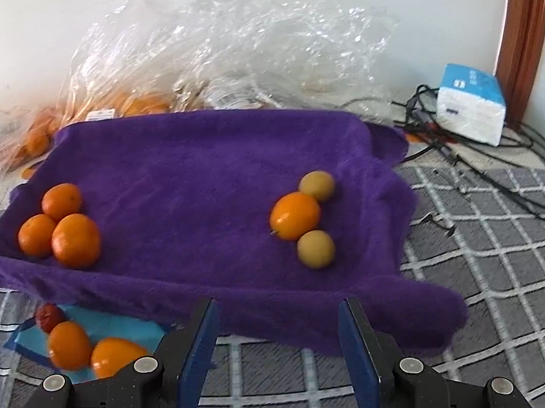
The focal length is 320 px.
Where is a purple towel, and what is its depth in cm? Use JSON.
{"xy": [182, 193], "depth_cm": 27.1}
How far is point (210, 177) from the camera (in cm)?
28.3
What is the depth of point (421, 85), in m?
0.403
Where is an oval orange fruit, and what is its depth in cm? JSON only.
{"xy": [296, 214], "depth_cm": 21.6}
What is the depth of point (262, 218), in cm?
24.5
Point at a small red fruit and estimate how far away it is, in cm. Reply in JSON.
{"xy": [50, 316], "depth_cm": 17.3}
